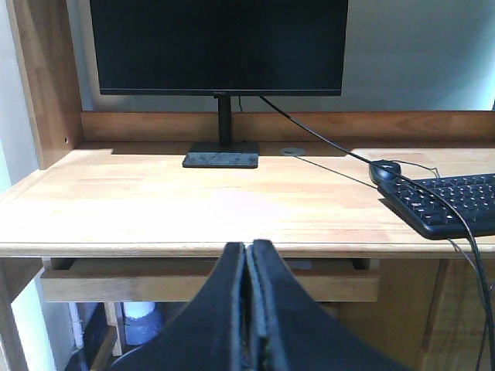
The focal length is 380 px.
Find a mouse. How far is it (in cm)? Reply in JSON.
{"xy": [383, 173], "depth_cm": 76.1}
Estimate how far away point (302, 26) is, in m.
0.80
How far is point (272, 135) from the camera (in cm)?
103.9
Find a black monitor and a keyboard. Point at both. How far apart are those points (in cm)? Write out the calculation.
Black monitor: pixel (218, 46), depth: about 82.1 cm
Keyboard: pixel (431, 212), depth: about 60.0 cm
Gap in the image plane: about 47.9 cm
Depth gap = 82.1 - 60.0 = 22.1 cm
Total distance = sqrt(gap in the image plane^2 + depth gap^2) = sqrt(47.9^2 + 22.1^2) = 52.8 cm
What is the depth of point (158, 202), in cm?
69.3
